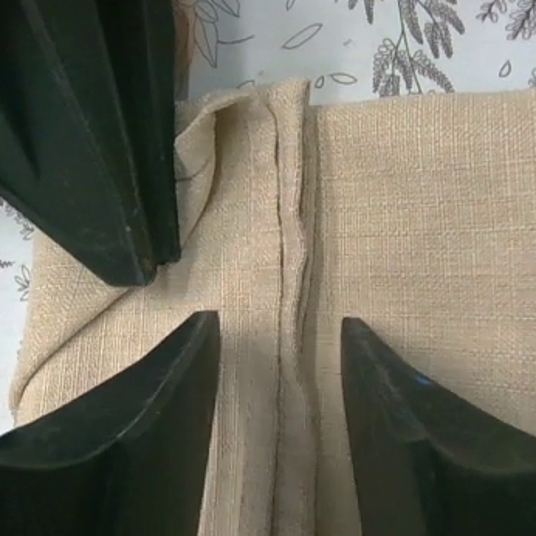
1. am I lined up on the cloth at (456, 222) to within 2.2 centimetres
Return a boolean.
False
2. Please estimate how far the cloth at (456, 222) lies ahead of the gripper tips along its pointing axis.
About 0.7 inches.
